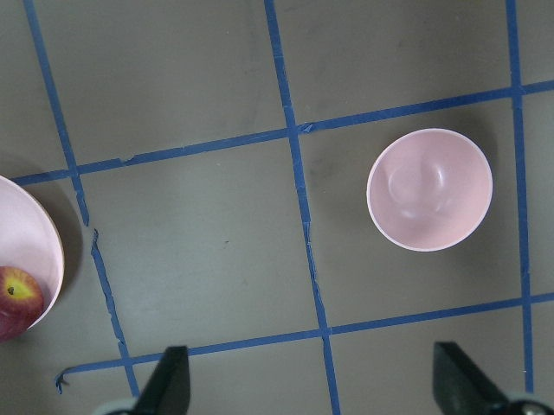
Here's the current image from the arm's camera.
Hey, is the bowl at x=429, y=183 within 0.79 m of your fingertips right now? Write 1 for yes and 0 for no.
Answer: 1
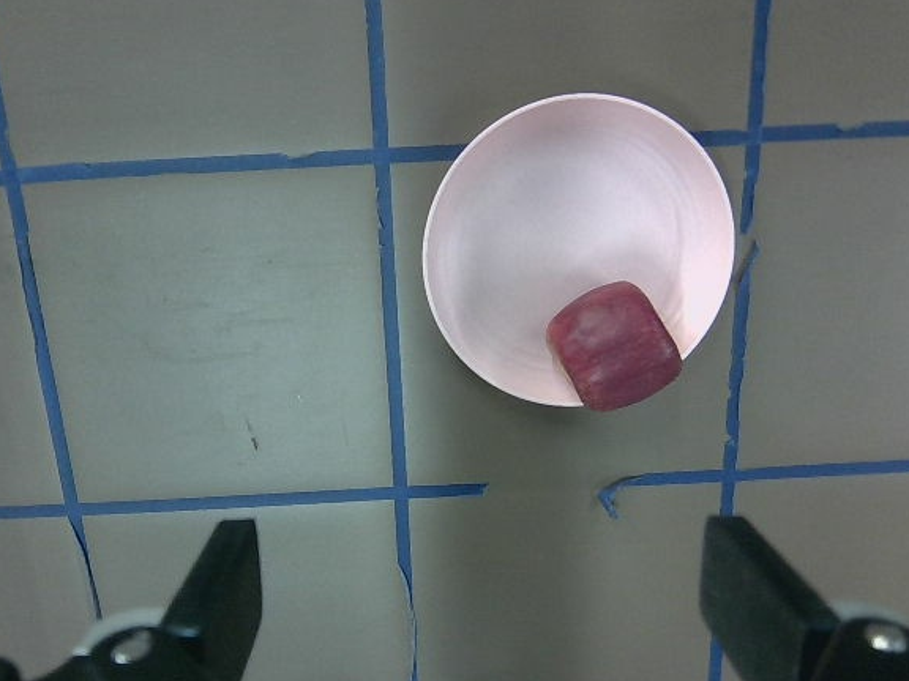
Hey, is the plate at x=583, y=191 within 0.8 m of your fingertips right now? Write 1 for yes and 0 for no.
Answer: 1
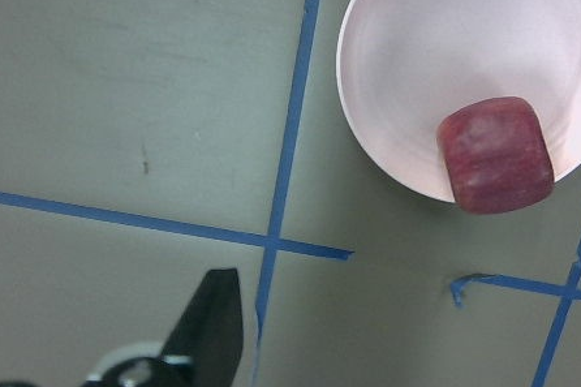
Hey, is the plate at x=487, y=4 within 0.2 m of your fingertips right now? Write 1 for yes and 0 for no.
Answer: 0
